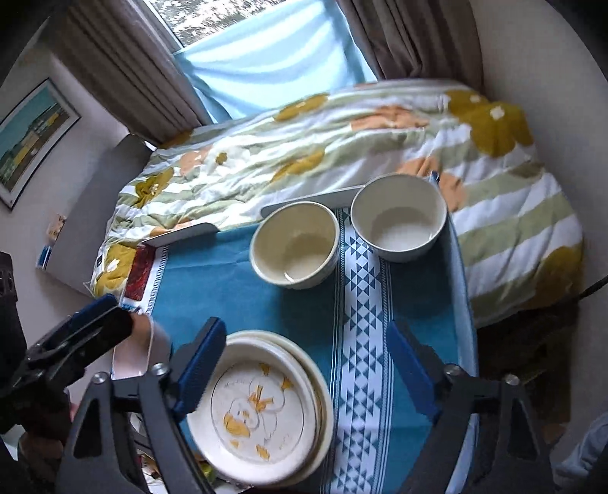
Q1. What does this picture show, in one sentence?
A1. It shows a gripper over a blue cloth holding two bowls and some stacked plates, in a bedroom with a flowery bed cover and a curtained window.

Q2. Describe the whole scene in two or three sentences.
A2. Two pale bowls and a stack of plates sit on a blue cloth with a patterned white strip, with black and blue gripper fingers reaching in from the bottom. Behind them is a bed with a striped, flowered cover in white, green, orange and yellow. A window with a light blue cloth and grey-brown curtains is at the back, and a framed picture hangs on the left wall.

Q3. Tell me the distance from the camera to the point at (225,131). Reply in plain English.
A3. From the viewpoint of this photo, the point at (225,131) is 108.4 centimetres away.

